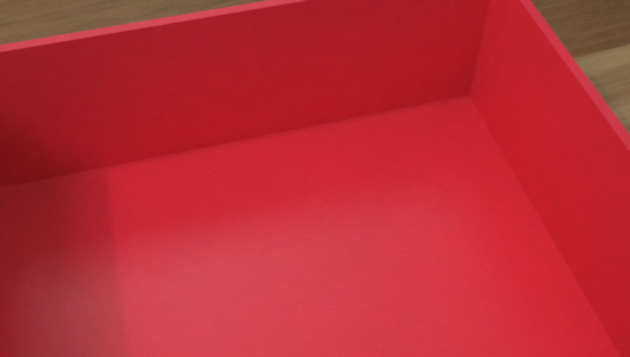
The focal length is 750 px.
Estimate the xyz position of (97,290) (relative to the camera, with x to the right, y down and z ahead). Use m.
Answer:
(-0.092, 0.047, 0.319)

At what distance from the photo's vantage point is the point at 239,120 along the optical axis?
0.363 meters

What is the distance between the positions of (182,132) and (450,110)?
5.39 inches

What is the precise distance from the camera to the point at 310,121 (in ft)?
1.238

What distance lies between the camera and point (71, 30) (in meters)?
1.703

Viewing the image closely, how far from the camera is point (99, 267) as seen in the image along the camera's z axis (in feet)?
1.070

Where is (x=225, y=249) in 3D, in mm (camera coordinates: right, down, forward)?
(-40, 31, 332)

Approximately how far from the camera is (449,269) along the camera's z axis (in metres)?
0.326

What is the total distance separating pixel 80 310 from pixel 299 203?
4.19 inches

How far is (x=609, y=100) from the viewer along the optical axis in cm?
39.8

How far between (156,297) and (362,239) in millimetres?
93

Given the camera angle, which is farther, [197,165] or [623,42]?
[623,42]

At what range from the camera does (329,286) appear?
32.0 cm

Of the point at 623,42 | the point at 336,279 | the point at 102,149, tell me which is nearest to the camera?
the point at 336,279

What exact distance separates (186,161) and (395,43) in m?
0.115

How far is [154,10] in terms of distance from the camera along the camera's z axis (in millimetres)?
1752

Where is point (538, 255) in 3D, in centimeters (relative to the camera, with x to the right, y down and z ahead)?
(9.8, 3.4, 33.1)

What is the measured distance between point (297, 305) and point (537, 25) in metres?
0.152

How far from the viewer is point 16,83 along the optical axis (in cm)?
31.2

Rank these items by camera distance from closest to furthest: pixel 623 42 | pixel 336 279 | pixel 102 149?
pixel 336 279 → pixel 102 149 → pixel 623 42

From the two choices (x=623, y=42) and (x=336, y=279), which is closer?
(x=336, y=279)

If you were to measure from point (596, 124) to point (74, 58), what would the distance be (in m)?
0.209
